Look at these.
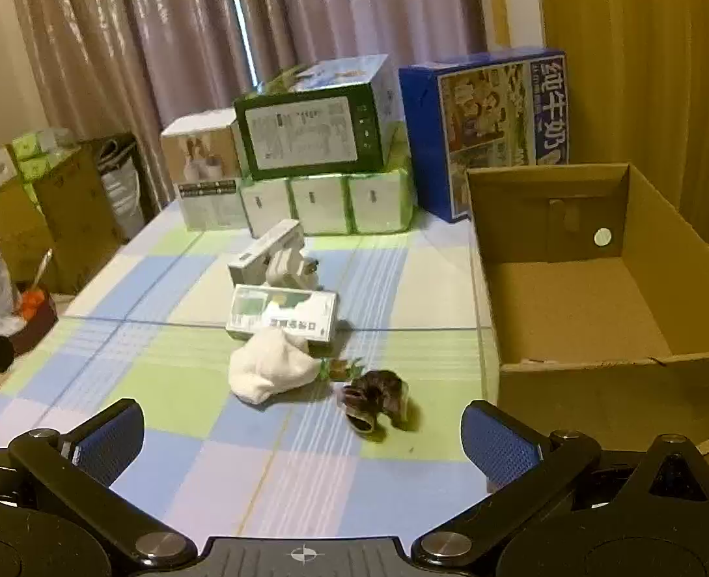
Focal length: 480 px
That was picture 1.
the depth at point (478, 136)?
67.0 cm.
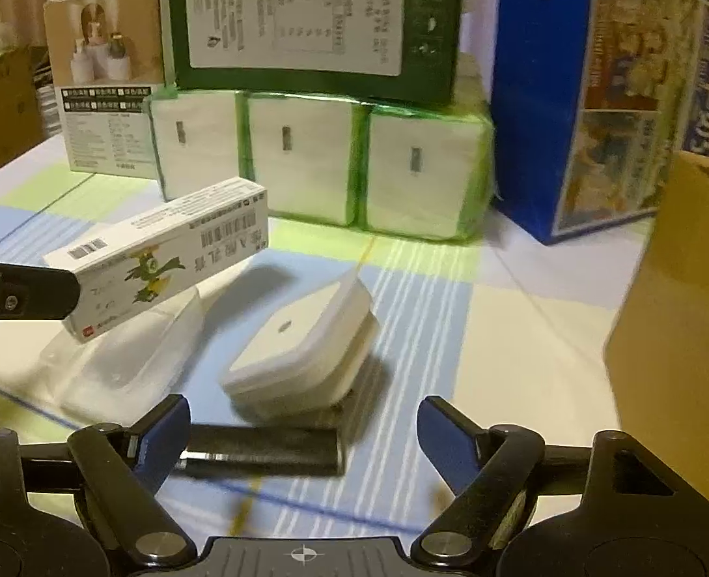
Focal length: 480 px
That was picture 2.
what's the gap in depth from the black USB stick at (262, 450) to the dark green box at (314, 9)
7.9 cm.
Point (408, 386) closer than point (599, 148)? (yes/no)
Yes.
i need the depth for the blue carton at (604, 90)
29.4 cm.
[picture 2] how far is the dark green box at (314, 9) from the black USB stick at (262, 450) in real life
25.9 cm.
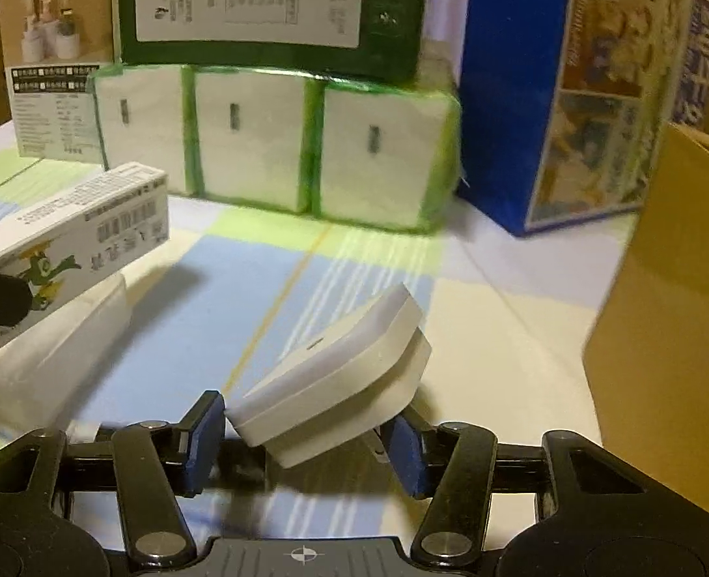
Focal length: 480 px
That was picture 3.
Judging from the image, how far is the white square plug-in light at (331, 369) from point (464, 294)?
17.6 cm.
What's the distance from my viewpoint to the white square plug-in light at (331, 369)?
11.2 cm.
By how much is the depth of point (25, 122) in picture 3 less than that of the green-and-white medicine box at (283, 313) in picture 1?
16.3 cm.
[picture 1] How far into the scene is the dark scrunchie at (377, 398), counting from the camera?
41.4 cm.
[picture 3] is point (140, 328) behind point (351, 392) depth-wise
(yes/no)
Yes.
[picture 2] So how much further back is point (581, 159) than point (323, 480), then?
12.3 cm.
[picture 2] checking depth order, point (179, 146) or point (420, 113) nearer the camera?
Point (420, 113).
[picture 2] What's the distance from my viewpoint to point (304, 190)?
34.9 cm.
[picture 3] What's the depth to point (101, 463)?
7.9 cm.
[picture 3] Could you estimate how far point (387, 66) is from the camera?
26.5 cm.
